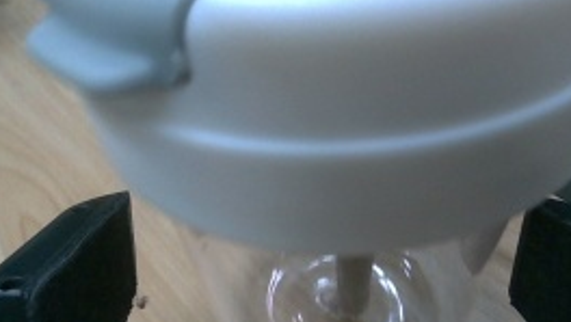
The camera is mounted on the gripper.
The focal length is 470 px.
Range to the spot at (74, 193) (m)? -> around 0.194 m
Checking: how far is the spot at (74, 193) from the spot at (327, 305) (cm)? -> around 11.7 cm
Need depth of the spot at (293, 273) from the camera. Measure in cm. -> around 15.3 cm
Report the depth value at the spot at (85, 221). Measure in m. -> around 0.078 m
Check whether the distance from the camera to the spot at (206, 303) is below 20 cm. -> yes
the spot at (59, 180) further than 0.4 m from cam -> no
